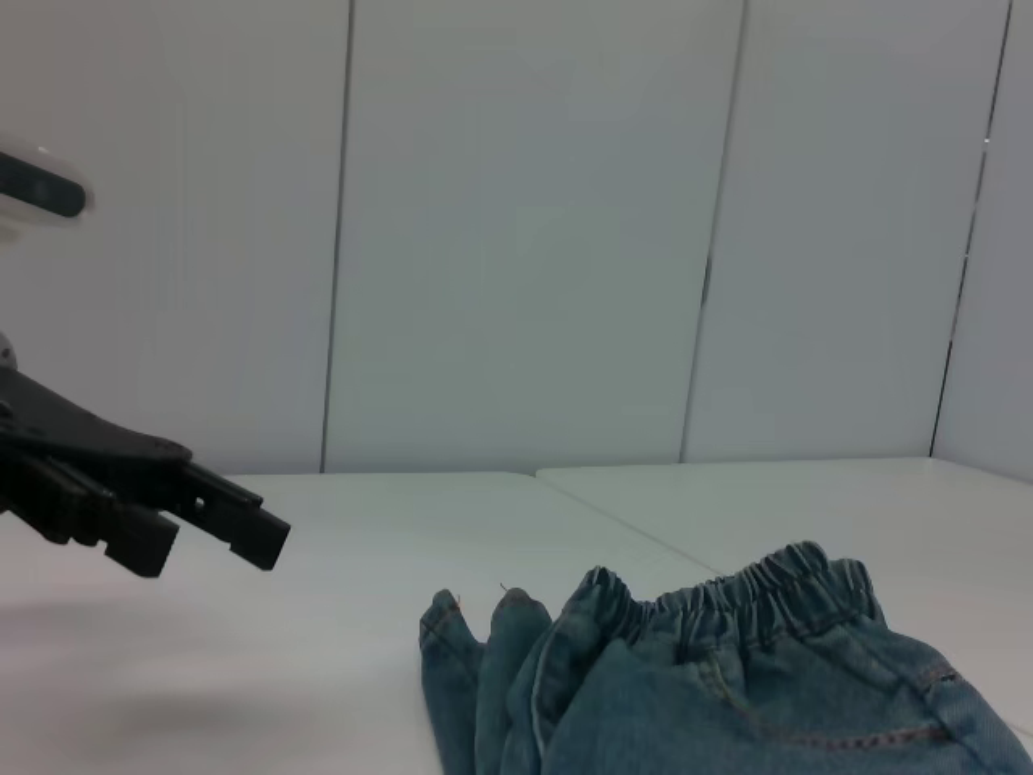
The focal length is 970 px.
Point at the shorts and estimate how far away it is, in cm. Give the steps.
Location: (777, 680)
Edge pixels: (420, 657), (945, 657)
Apparent span = 945 - 420 = 525 px
True span ≈ 23.7 cm
Distance from the camera = focal length × true span / apparent span = 970 × 23.7 / 525 = 43.8 cm
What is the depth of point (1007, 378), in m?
1.134
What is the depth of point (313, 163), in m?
0.803
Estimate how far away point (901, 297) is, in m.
1.131
